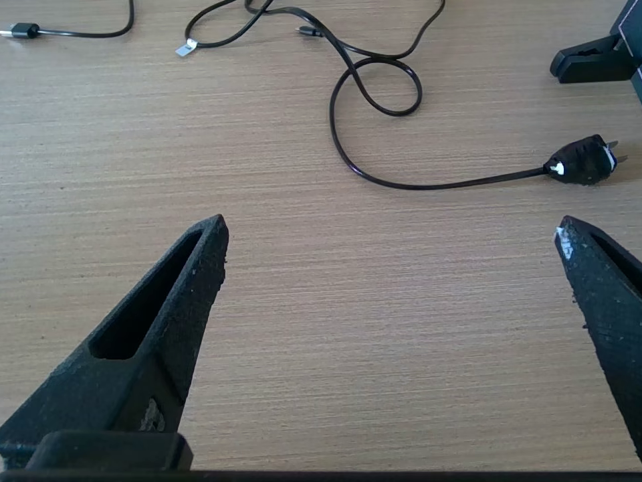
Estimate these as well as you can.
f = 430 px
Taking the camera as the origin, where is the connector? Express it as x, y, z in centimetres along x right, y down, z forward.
(-27.1, -17.1, 34.6)
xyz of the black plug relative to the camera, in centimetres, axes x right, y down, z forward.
(14.7, -5.1, 28.3)
